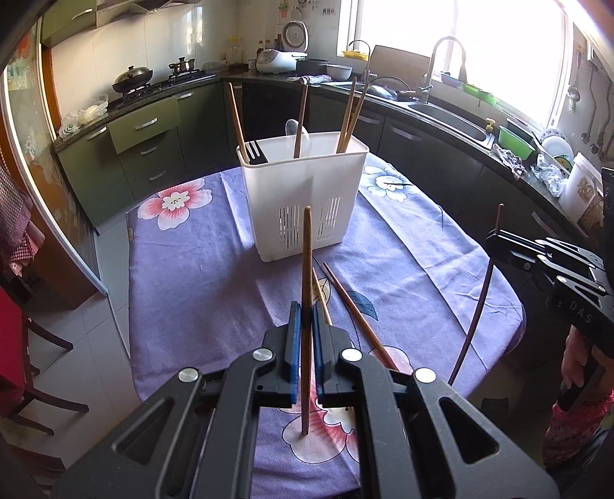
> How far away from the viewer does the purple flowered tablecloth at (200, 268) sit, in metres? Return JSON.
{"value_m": 0.32}
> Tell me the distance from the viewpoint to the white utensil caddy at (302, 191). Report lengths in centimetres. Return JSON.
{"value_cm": 26}
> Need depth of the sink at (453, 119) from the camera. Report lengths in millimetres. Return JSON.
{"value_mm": 860}
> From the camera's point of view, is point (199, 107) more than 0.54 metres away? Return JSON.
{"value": true}
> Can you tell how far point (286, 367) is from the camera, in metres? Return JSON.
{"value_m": 0.08}
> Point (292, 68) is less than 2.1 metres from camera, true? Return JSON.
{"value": true}
